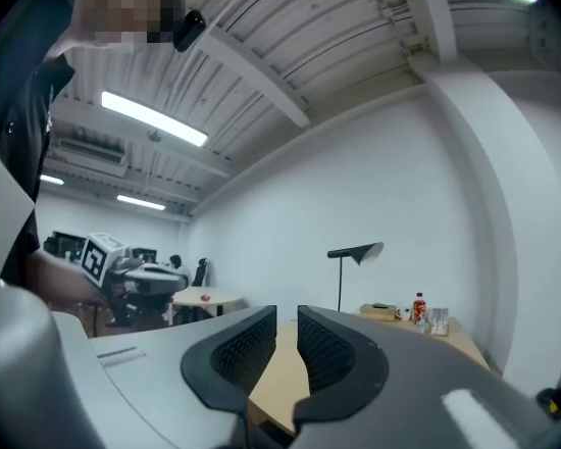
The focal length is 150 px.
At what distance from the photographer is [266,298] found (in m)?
1.735

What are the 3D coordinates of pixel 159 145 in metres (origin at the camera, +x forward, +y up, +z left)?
(1.911, 1.229, 1.878)

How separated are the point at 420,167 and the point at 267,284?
74.69 inches

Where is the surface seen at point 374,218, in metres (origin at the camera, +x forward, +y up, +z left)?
(1.090, 0.048, -0.742)

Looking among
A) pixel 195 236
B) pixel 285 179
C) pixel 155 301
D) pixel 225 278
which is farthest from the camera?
pixel 195 236

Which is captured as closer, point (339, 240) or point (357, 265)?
point (357, 265)

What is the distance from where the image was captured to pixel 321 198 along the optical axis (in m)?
1.462

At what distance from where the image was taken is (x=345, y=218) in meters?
1.265

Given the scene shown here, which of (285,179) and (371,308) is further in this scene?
(285,179)

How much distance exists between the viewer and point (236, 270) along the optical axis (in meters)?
2.278

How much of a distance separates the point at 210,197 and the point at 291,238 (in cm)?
264.5

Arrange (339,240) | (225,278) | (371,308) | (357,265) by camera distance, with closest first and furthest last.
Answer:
(371,308)
(357,265)
(339,240)
(225,278)

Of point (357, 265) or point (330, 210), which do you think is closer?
point (357, 265)

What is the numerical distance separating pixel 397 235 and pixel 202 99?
2.563m

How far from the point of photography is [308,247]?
1473 mm

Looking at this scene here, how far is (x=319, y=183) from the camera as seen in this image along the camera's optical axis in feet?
4.958

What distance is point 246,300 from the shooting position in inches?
78.41

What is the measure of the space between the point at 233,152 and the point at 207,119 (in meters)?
0.799

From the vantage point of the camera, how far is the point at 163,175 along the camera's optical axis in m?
3.161

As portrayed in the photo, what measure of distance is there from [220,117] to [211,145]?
2.136 feet

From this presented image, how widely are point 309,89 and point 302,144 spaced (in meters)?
0.677

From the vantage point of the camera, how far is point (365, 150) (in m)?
1.221

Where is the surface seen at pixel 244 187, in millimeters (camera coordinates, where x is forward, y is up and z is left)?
(2541, 630, 613)
